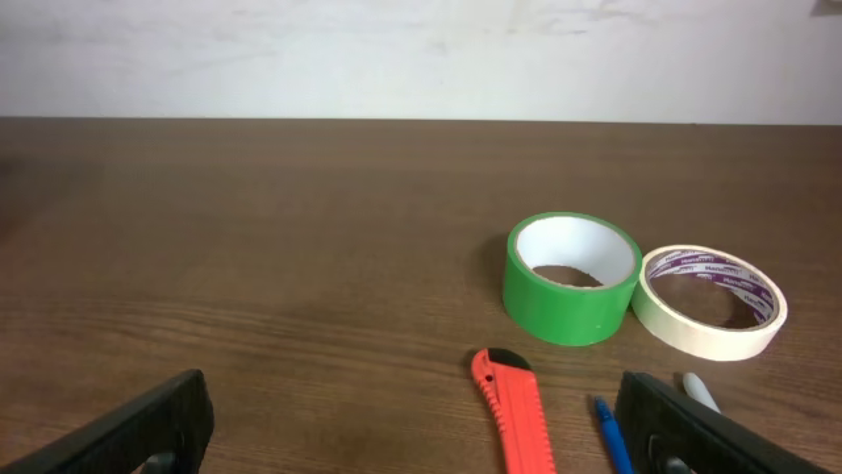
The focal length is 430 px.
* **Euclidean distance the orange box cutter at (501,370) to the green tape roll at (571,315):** 5.8 cm
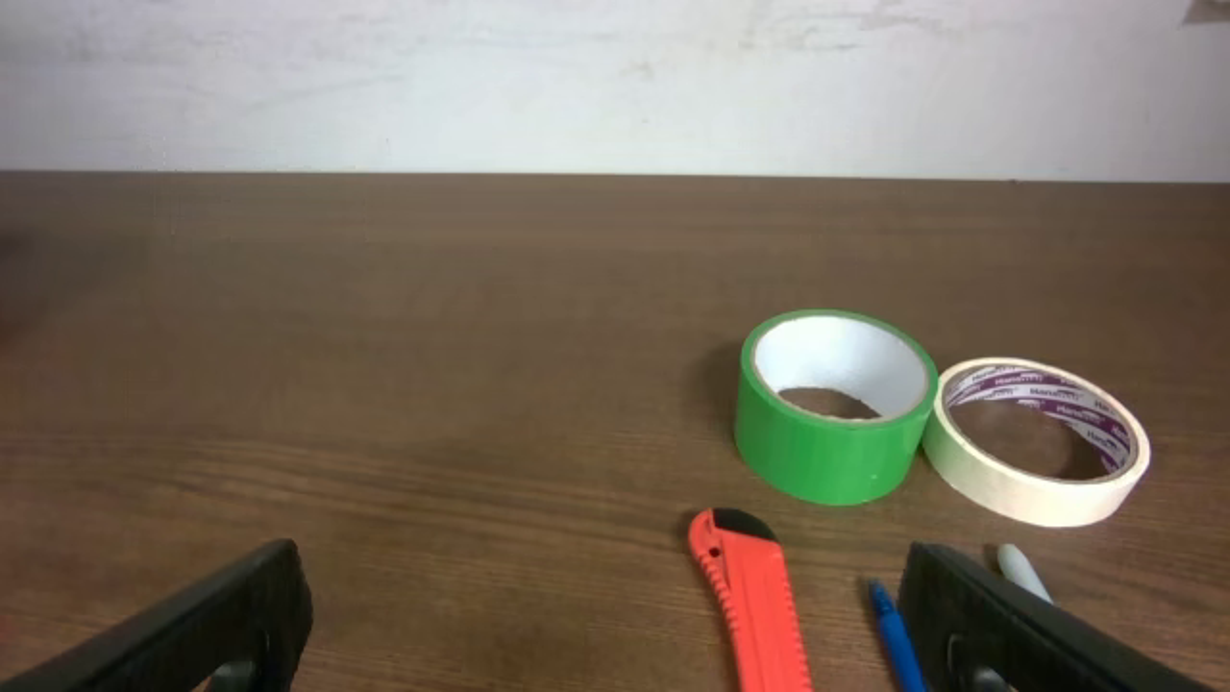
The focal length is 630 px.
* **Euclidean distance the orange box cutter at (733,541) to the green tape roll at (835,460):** 5.8 cm
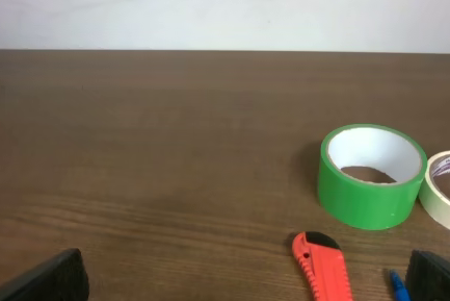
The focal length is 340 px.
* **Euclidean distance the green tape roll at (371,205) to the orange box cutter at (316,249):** 5.8 cm
